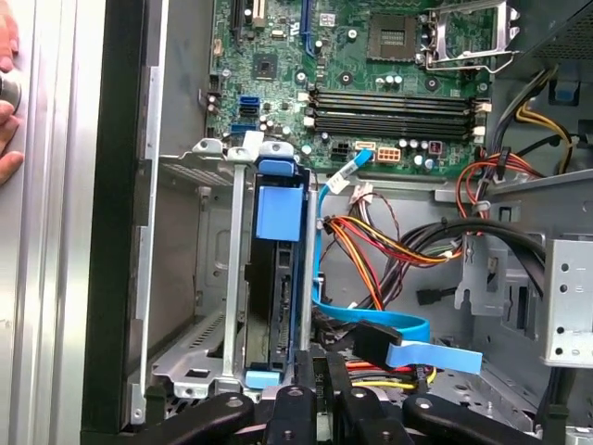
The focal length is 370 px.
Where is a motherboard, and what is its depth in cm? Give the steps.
Position in the image: (326, 76)
Opposite edges: (209, 88), (489, 88)
Size in pixels = 489 - 209 = 280 px
True size ~ 24.0 cm
Distance = focal length * true size / size in pixels = 370 * 24.0 / 280 = 31.7 cm
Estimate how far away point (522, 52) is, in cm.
28.3
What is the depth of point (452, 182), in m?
0.323
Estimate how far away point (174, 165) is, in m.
0.221
